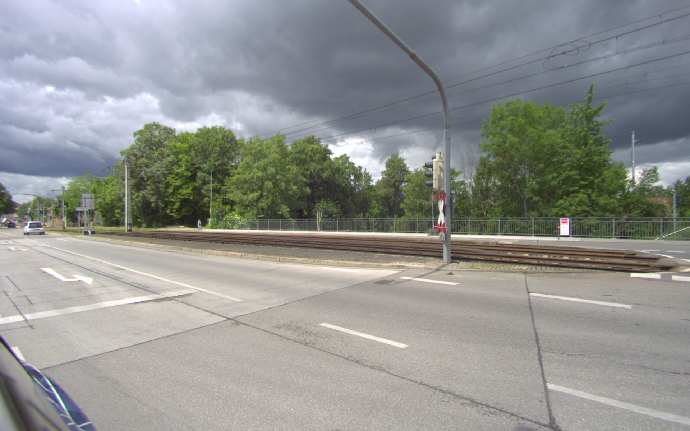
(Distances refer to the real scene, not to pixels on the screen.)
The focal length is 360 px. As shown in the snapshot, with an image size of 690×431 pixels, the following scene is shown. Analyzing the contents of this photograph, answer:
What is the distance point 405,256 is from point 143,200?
56787 millimetres

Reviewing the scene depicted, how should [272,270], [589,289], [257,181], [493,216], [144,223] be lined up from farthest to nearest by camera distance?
[144,223] > [257,181] > [493,216] > [272,270] > [589,289]

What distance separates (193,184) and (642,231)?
185 feet

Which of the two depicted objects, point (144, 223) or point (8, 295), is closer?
point (8, 295)

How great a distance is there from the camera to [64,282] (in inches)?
375

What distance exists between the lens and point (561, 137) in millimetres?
27026

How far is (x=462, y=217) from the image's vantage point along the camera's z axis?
30796mm

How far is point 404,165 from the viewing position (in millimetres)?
73836

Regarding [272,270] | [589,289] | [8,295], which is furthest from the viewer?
[272,270]

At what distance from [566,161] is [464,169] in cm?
736

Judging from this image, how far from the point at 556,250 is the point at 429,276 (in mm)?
7135

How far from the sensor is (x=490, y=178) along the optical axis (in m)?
30.2

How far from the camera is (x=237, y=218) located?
4657 centimetres

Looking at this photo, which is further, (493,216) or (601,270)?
(493,216)

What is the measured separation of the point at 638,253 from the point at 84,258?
73.1ft

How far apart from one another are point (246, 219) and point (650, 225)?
3936 centimetres

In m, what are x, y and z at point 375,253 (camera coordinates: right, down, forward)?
(1.29, 1.40, 13.03)

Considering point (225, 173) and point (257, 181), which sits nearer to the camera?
point (257, 181)

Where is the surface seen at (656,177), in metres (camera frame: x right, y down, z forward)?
(19.11, -2.17, 21.61)

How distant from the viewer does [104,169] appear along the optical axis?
3975 centimetres

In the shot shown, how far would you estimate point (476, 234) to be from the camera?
28.3 metres

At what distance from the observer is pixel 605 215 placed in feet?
76.5

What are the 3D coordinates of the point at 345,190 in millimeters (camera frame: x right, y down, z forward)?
(1086, -4056, 63562)
